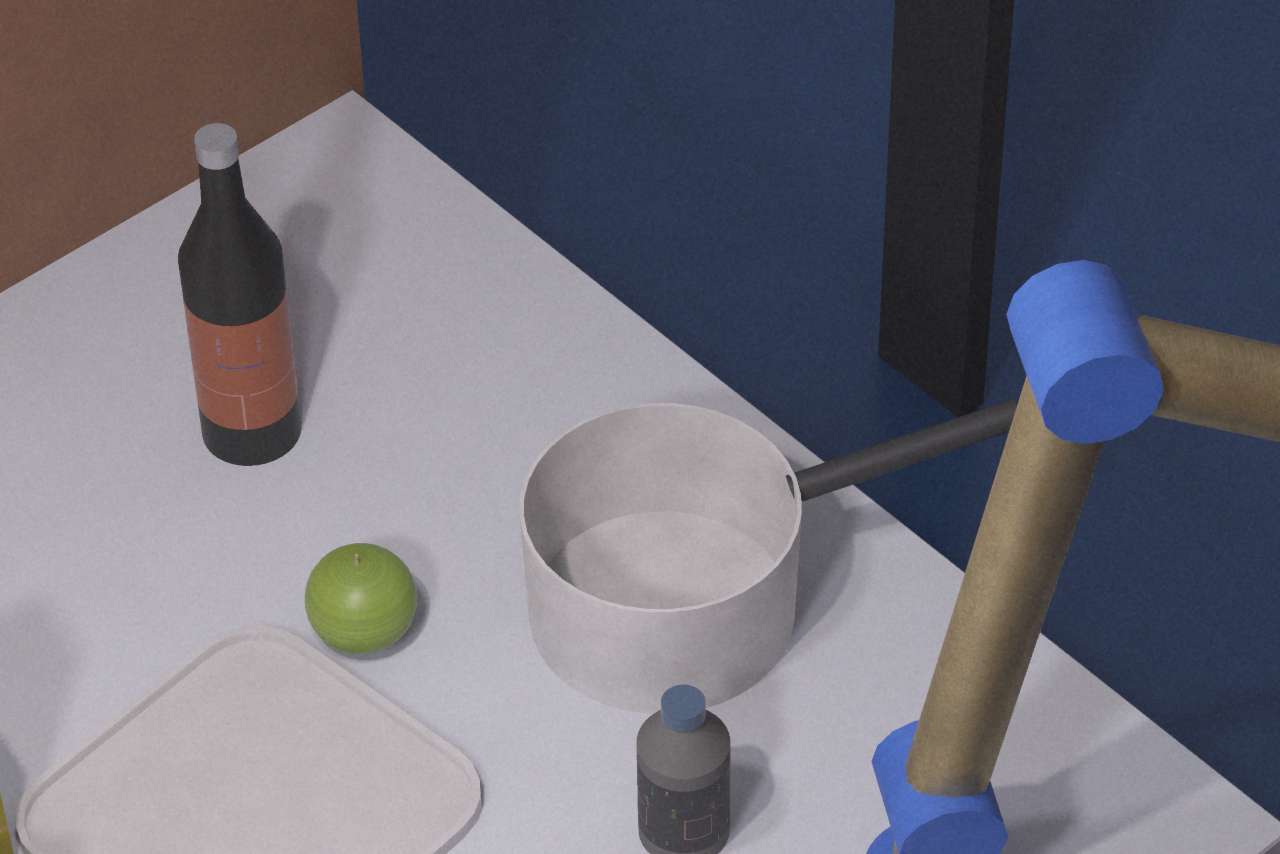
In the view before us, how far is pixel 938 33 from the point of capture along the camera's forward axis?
3805 mm

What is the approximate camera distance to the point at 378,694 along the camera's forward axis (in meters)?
2.740

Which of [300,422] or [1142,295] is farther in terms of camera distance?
[1142,295]

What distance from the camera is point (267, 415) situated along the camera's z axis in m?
2.878

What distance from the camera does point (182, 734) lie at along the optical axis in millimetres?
2730

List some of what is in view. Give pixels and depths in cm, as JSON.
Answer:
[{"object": "bottle", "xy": [683, 776], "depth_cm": 257.8}]

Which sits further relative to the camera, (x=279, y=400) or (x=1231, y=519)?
(x=1231, y=519)

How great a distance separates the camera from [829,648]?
2.781 metres

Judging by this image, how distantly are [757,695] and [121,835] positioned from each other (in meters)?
0.460

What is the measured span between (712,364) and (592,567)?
1.388 m

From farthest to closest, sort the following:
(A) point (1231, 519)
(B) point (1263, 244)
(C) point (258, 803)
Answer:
(B) point (1263, 244) > (A) point (1231, 519) > (C) point (258, 803)

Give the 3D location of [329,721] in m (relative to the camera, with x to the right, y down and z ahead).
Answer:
(-0.221, 0.209, 2.737)

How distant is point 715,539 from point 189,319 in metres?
0.420

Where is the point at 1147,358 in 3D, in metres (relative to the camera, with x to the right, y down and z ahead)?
(0.292, -0.039, 2.218)

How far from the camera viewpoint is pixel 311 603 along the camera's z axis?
9.015ft

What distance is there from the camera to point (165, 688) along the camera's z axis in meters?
2.753

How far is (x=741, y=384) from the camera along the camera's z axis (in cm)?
418.3

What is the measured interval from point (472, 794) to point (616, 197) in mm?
1789
